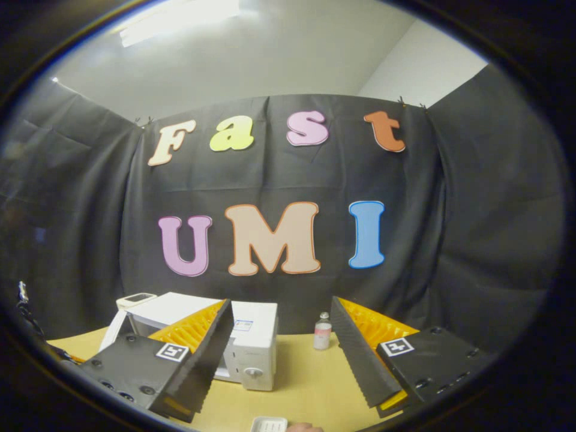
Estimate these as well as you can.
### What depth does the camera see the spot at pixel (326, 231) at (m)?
0.738 m

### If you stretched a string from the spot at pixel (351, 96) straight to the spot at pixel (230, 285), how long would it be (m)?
1.261 m

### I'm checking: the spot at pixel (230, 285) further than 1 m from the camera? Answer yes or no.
no

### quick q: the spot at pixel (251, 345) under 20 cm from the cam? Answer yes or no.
no

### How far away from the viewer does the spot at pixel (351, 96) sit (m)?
0.851 m

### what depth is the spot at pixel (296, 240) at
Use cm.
73.0 cm

